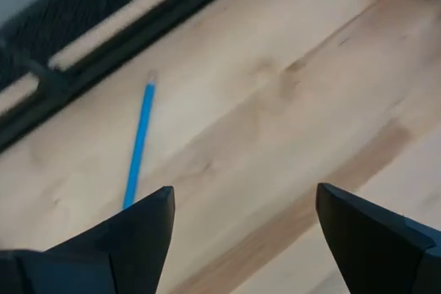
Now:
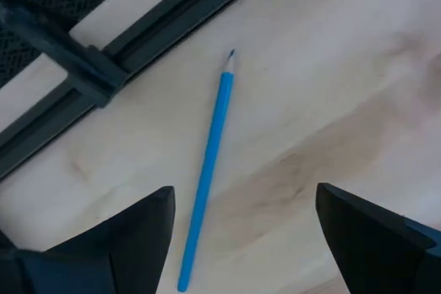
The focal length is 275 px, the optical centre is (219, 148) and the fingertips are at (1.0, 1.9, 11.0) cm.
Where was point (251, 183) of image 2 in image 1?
[170, 162]
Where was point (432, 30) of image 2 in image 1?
[281, 52]
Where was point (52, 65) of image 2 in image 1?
[31, 80]
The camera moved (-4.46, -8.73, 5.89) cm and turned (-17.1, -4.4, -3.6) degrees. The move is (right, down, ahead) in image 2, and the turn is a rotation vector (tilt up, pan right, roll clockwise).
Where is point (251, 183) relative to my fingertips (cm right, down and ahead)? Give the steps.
Match in image 1: (170, 162)
Lens distortion: small
With the camera's turn undone = (170, 162) rotated by (17.1, 4.4, 3.6) degrees = (192, 76)
Shift in y = 76 − 183 = -107 px
Pixels from centre = 76 − 148 = -72 px
Depth = (focal length × move down − pixels from centre × move ahead) ÷ shift = (275 × (-8.73) − (-72) × 5.89) ÷ (-107) = (-2400.75 − (-424.08)) ÷ (-107) = -1976.67 ÷ (-107) = 18.5 cm
Right of the camera = (x − centre x) × depth ÷ focal length = (251 − 219) × 18.5 ÷ 275 = 2.2 cm
Down from the camera = (y − centre y) × depth ÷ focal length = (183 − 148) × 18.5 ÷ 275 = 2.4 cm
From the fingertips = (right, down, depth) − fingertips = (2.2, 2.4, 18.5) − (1.0, 1.9, 11.0) = (1.2, 0.5, 7.5) cm
Between the fingers? no
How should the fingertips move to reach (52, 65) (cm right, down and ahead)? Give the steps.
Match in image 1: (31, 80)
Lens distortion: small
With the camera's turn undone = (31, 80) rotated by (17.1, 4.4, 3.6) degrees = (46, -24)
Shift in y = -24 − 65 = -89 px
Pixels from centre = -24 − 148 = -172 px
Depth = (focal length × move down − pixels from centre × move ahead) ÷ shift = (275 × (-8.73) − (-172) × 5.89) ÷ (-89) = (-2400.75 − (-1013.08)) ÷ (-89) = -1387.67 ÷ (-89) = 15.6 cm
Right of the camera ≈ -9.6 cm
Down from the camera ≈ -4.8 cm
From the fingertips = (right, down, depth) − fingertips = (-9.6, -4.8, 15.6) − (1.0, 1.9, 11.0) = (-10.6, -6.7, 4.6) cm
Between the fingers? no
